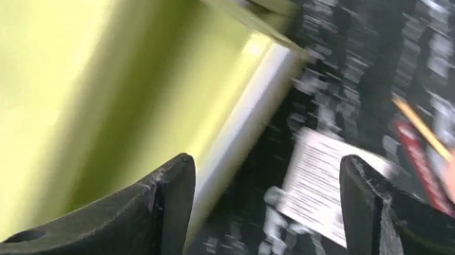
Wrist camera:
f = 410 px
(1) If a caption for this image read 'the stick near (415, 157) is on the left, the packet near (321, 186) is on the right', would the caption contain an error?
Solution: yes
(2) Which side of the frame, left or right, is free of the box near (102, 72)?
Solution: right
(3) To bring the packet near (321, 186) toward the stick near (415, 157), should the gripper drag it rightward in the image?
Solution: yes
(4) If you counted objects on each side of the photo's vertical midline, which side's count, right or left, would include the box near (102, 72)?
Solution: left
